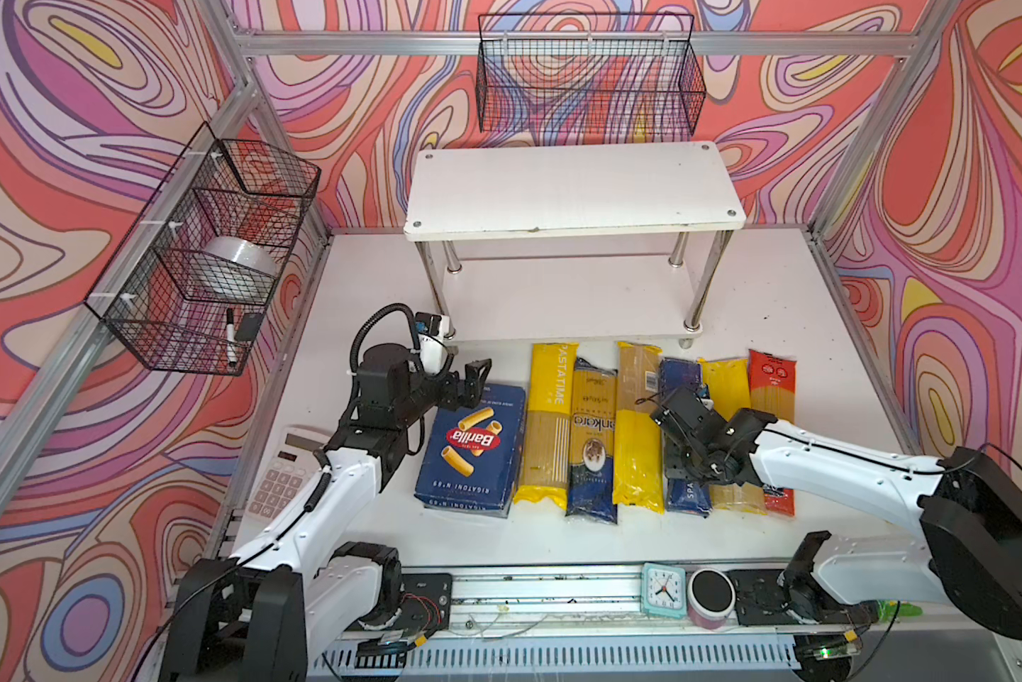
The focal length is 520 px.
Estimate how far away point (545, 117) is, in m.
1.064
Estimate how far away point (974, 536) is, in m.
0.424
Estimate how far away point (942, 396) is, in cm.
89.5
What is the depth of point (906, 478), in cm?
47.6
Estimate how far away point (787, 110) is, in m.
1.061
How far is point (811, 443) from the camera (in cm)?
55.9
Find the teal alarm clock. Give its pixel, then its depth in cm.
(663, 585), 74.7 cm
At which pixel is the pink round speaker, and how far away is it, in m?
(711, 593), 0.710 m
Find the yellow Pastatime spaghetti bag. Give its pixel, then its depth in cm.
(547, 432), 89.2 cm
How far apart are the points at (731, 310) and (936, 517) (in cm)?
68.6
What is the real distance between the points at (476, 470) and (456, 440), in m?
0.059
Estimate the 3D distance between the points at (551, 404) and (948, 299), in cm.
69.5
